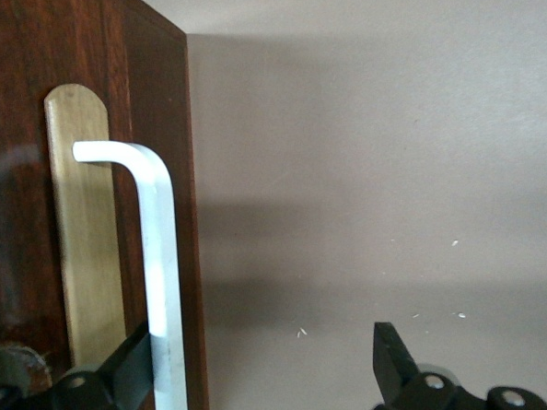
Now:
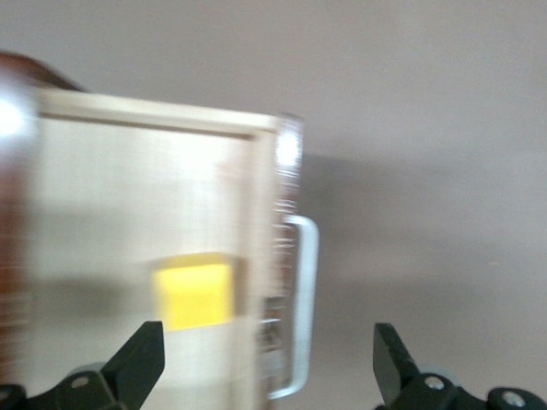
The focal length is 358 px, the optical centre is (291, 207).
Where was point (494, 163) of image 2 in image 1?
out of view
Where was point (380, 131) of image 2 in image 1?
out of view
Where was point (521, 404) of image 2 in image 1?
on the gripper
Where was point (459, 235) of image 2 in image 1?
out of view
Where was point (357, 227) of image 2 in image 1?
out of view
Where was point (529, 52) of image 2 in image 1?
out of view
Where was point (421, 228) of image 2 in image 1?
out of view
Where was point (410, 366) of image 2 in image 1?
on the gripper
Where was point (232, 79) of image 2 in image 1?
out of view
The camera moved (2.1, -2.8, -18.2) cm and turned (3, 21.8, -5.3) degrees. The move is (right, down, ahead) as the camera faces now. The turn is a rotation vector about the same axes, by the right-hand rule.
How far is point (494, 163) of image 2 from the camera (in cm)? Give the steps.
Match in image 1: out of view, so can't triangulate
Estimated depth ≈ 50.3 cm
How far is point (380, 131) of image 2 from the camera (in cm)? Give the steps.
Match in image 1: out of view, so can't triangulate
Estimated depth ≈ 47.0 cm
